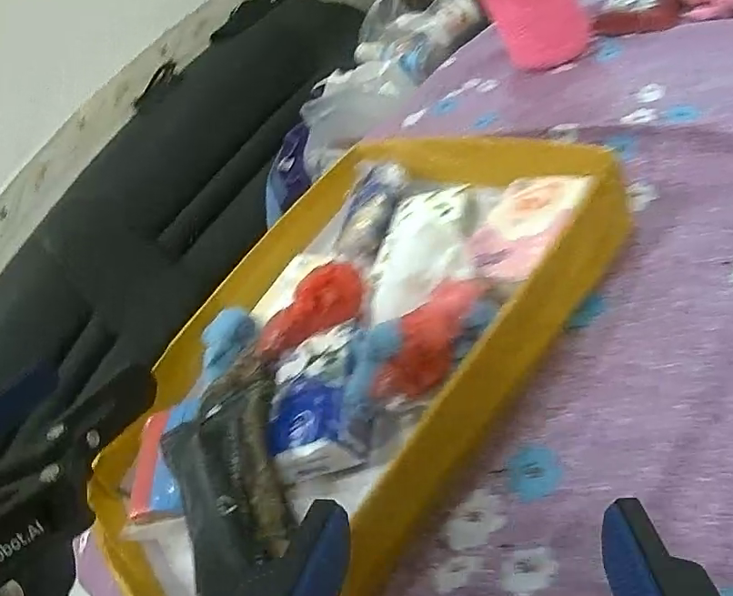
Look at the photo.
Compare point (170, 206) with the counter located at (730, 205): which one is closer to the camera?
The counter located at (730, 205)
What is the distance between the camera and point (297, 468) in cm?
Approx. 25.4 centimetres
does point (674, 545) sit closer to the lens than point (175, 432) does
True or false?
True
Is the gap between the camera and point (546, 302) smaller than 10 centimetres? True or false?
False
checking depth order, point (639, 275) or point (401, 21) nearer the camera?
Point (639, 275)
